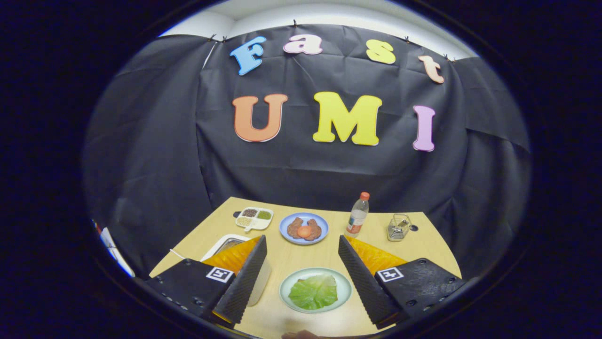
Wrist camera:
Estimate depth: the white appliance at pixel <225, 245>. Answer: 308 mm from the camera.
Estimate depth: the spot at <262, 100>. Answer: 715 mm from the camera.
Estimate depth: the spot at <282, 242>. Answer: 522 mm from the camera.
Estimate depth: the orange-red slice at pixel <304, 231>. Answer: 559 mm from the camera.
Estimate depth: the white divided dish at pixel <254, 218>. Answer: 623 mm from the camera.
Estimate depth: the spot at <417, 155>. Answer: 706 mm from the camera.
